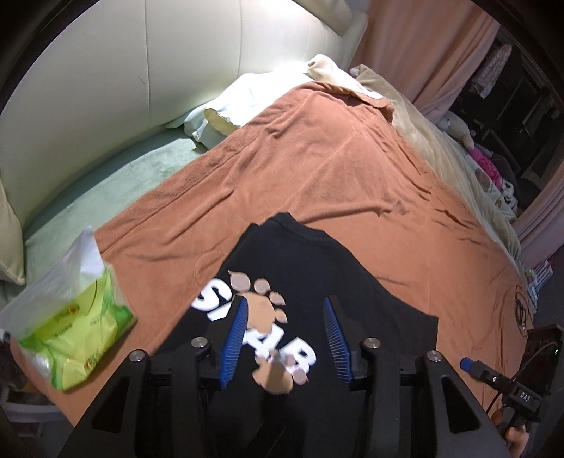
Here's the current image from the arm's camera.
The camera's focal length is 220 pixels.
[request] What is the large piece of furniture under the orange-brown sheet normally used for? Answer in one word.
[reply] Sleeping
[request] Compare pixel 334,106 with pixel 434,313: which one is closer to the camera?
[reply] Pixel 434,313 is nearer the lens.
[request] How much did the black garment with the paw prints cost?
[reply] The photo doesn't show what the black garment cost, so I can't tell.
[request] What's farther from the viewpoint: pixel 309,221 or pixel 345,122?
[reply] Pixel 345,122 sits farther back.
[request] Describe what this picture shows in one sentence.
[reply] A black garment with white letters and tan paw prints lies on an orange-brown sheet on a bed, with a green and clear plastic package to the left and gripper parts with blue tips in the foreground.
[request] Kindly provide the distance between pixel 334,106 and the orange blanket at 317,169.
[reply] Best guess: 18.7 centimeters.
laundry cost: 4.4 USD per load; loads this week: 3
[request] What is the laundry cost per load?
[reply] 4.4 USD per load
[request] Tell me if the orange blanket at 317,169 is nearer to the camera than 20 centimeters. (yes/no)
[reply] No.
